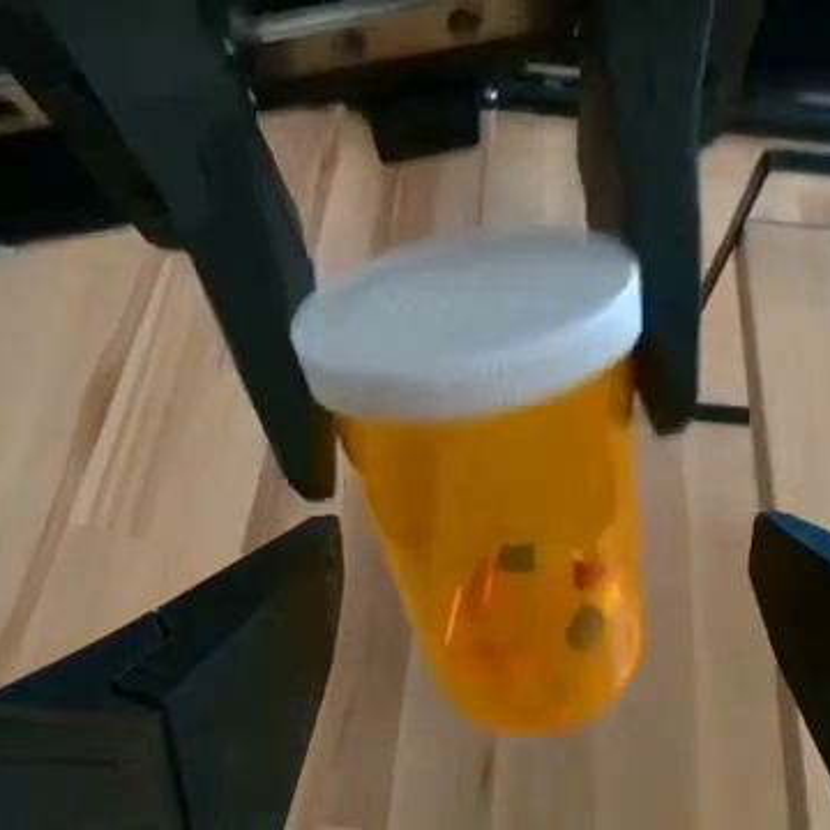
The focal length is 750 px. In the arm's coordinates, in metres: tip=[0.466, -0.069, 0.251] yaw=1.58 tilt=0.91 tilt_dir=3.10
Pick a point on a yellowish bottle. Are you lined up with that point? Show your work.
Yellowish bottle: at (464, 344)
Where the gripper would land if lowered vertically: (562, 544)
Error right in the image ≈ -0.015 m
Error up in the image ≈ 0.012 m
Image right, in the arm's axes = (cos(yaw), sin(yaw)) = (cos(1.58), sin(1.58)) = (-0.009, 1.000)
Image up, in the arm's axes = (-sin(yaw), cos(yaw)) = (-1.000, -0.009)
Move = error right * image right + error up * image up = -0.015 * (-0.009, 1.000) + 0.012 * (-1.000, -0.009) = (-0.012, -0.015) m
Goal = tip + move = (0.466, -0.069) + (-0.012, -0.015) = (0.454, -0.084) m
Distance to move = sqrt((-0.012)^2 + (-0.015)^2) = 0.019 m
Lined up (within 0.02 m)? 0.019 < 0.02, so yes
